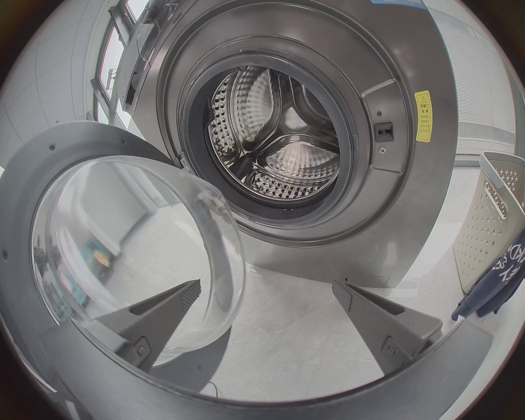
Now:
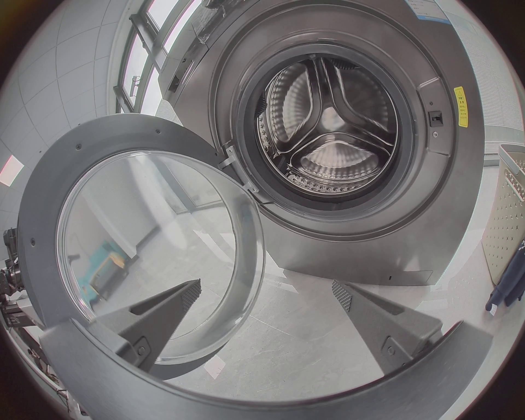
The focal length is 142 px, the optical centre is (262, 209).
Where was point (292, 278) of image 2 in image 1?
[260, 274]
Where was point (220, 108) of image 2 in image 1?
[169, 120]
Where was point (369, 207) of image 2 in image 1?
[313, 218]
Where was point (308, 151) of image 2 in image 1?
[273, 150]
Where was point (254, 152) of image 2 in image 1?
[206, 160]
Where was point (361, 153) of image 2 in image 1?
[324, 153]
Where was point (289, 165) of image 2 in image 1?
[255, 164]
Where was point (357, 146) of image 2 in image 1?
[320, 147]
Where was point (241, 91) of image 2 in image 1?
[182, 106]
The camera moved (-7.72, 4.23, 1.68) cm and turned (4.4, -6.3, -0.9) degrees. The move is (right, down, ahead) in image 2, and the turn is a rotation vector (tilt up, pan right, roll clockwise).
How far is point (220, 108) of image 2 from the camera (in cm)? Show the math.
Match in image 1: (169, 120)
Lens distortion: too large to triangulate
Estimated depth ≈ 25.3 cm
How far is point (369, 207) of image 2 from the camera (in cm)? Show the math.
Match in image 1: (313, 218)
Lens distortion: too large to triangulate
Estimated depth ≈ 22.7 cm
